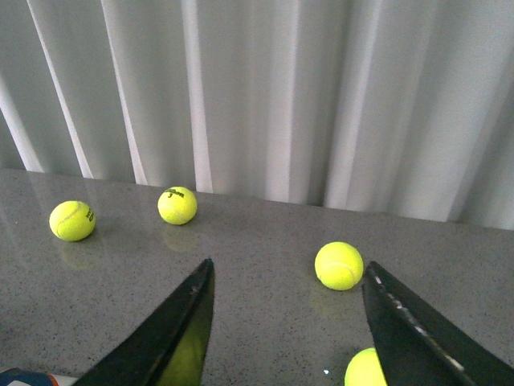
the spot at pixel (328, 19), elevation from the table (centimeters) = 34.1
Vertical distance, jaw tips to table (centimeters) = 28.0
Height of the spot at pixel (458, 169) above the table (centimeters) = 11.1
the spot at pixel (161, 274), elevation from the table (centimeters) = 0.0
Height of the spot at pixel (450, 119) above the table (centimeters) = 19.8
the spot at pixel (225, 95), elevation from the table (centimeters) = 21.3
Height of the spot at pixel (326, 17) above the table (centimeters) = 34.4
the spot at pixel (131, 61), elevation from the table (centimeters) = 26.7
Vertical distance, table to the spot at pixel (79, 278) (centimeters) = 0.0
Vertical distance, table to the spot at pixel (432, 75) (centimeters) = 26.5
